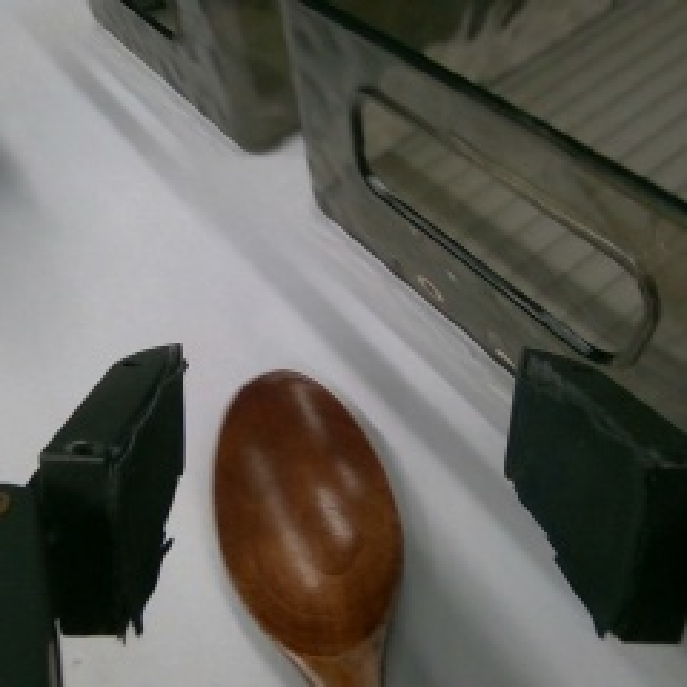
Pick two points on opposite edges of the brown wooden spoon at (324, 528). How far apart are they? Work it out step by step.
True size ≈ 4.2 cm
Opposite edges: (216, 528), (399, 528)
Size in the image = 399 - 216 = 183 px
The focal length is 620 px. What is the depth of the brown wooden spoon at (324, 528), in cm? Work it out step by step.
Depth = focal length × true size / size in the image = 620 × 4.2 / 183 = 14.2 cm
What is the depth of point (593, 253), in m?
0.181
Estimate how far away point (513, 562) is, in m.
0.140
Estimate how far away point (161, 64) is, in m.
0.258
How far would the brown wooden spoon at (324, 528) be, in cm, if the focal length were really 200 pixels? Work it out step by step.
Depth = focal length × true size / size in the image = 200 × 4.2 / 183 = 4.6 cm
